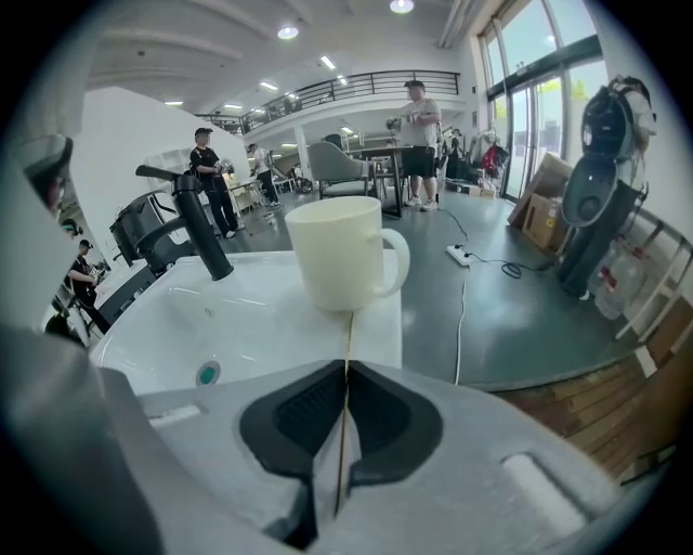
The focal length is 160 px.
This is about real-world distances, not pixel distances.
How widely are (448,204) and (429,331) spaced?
2.41 metres

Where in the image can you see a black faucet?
(195, 222)

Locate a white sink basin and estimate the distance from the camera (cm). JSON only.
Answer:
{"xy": [216, 324], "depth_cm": 22.6}

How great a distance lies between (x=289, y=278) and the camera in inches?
8.79

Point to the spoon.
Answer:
[348,336]

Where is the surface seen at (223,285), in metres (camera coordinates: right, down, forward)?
(-0.209, 0.011, 0.234)

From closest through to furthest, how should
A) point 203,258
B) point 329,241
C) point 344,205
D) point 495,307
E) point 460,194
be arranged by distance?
point 329,241 < point 344,205 < point 203,258 < point 495,307 < point 460,194

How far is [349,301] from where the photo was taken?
14.3 centimetres

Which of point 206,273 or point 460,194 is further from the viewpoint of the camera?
point 460,194

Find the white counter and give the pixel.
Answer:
(373, 324)

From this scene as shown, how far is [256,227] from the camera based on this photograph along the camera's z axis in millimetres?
2330

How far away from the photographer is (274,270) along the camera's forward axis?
24.2 centimetres

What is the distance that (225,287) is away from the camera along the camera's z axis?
0.23m

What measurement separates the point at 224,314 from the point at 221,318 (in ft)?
0.04

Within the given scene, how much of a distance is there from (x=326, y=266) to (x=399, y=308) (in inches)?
3.43

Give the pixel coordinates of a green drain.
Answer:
(206, 373)

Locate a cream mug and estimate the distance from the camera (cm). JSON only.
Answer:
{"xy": [340, 250], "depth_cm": 11.4}

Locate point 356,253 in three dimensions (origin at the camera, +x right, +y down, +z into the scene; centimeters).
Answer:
(0.6, -1.9, 11.8)

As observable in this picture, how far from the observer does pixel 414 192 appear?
2142 mm

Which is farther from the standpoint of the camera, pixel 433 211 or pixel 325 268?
pixel 433 211

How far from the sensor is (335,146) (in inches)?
34.20

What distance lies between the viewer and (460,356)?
0.53 metres
